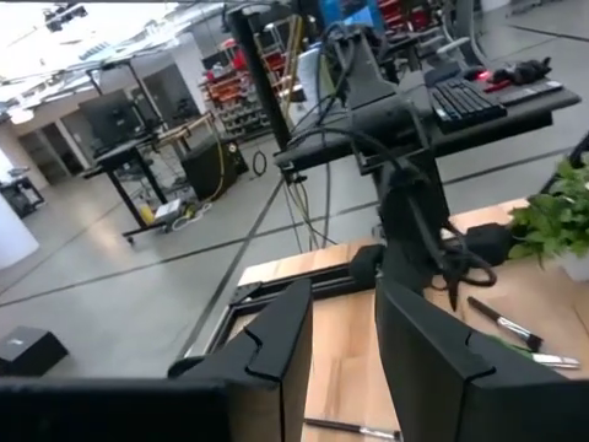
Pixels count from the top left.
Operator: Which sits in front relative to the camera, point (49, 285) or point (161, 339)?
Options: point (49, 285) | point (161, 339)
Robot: point (161, 339)
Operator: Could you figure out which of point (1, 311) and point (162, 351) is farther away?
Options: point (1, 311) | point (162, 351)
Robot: point (1, 311)
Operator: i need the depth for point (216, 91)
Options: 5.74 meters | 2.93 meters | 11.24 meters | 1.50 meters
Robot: 5.74 meters
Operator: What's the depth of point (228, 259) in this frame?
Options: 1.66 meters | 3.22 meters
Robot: 3.22 meters
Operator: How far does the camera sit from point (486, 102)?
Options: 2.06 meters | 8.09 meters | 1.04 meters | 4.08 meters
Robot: 1.04 meters
